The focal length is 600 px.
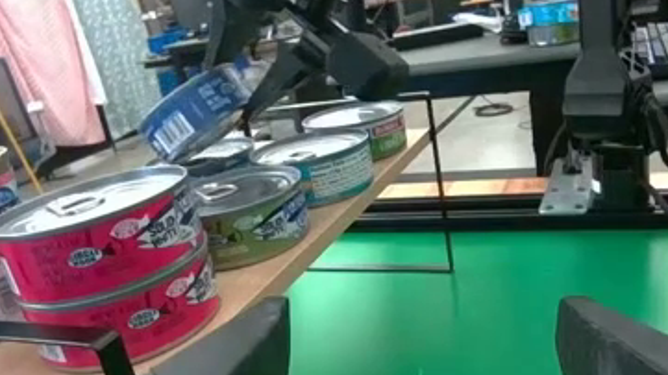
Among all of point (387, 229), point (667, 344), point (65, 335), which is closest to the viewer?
point (667, 344)

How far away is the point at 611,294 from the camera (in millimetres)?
488

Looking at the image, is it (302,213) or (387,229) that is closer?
(302,213)

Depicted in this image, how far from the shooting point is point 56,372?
255 millimetres

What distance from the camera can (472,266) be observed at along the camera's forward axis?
58.9 centimetres

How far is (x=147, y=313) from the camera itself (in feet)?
0.81

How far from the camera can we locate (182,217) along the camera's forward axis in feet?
0.84

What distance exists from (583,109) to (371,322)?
286 millimetres

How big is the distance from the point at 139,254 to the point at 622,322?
0.19 metres

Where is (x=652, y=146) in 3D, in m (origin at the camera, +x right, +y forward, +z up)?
(0.316, 0.576, 0.041)

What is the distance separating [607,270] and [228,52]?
377 mm

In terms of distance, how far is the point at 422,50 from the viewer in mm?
1122

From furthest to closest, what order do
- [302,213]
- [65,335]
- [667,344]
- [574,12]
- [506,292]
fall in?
1. [574,12]
2. [506,292]
3. [302,213]
4. [65,335]
5. [667,344]

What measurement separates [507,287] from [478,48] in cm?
58.8

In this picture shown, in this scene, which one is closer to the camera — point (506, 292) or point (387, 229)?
point (506, 292)

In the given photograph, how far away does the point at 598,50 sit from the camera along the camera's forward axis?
1.819 ft

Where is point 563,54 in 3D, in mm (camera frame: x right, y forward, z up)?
(339, 872, 196)

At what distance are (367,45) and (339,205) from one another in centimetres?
10.2

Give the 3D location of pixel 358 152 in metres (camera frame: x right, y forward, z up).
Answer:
(0.017, 0.407, 0.023)

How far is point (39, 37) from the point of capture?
4.55 m

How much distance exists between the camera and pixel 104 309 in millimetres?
238

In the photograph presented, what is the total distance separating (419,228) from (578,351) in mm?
612

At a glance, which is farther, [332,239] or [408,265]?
[408,265]
